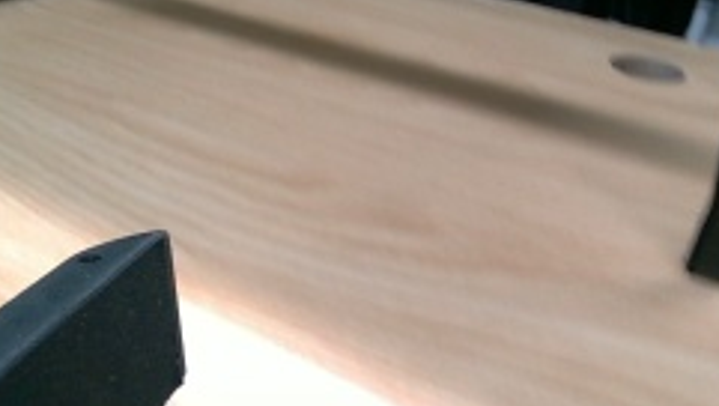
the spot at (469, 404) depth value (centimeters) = 16.3
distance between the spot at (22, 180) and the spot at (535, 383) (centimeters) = 19.0
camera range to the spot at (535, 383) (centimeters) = 16.8
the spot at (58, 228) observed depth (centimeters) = 22.0
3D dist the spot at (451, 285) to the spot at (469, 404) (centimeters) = 4.6
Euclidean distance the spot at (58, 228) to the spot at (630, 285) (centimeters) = 18.7
